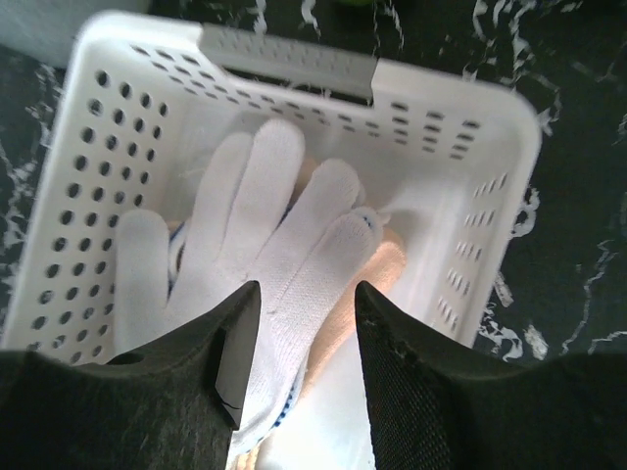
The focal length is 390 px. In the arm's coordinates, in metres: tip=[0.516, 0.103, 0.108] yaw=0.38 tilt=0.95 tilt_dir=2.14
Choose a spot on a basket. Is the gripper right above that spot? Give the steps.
Basket: at (441, 147)
Going straight down, the gripper lands at: (334, 282)
Error right in the image ≈ 0.054 m
Error up in the image ≈ 0.069 m
Image right, in the arm's axes = (cos(yaw), sin(yaw)) = (cos(0.38), sin(0.38)) = (0.929, 0.371)
Image up, in the arm's axes = (-sin(yaw), cos(yaw)) = (-0.371, 0.929)
Move = error right * image right + error up * image up = 0.054 * (0.929, 0.371) + 0.069 * (-0.371, 0.929) = (0.025, 0.084) m
Goal = tip + move = (0.516, 0.103) + (0.025, 0.084) = (0.541, 0.187) m
Length of the move = sqrt(0.025^2 + 0.084^2) = 0.088 m
Lined up (within 0.02 m)? 0.088 >= 0.02, so no
